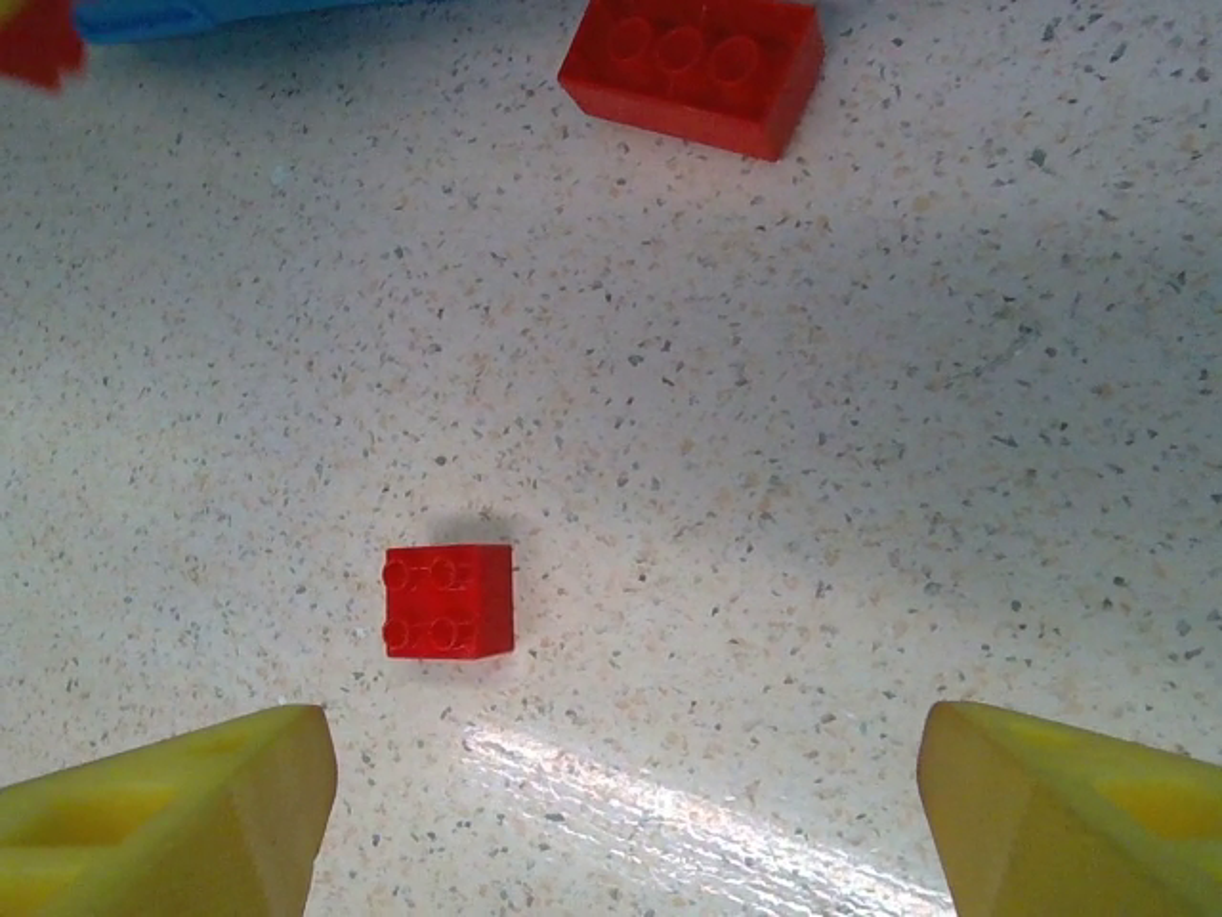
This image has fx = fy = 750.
Check whether the width of the small square red lego at [451, 600] is under 0.05m. Write 1 for yes and 0 for no. 1
i need the depth for the small square red lego at [451, 600]
Round it. 0.21m
Say how far the flat red lego at [694, 71] is from the small square red lego at [451, 600]. Round it. 0.15m
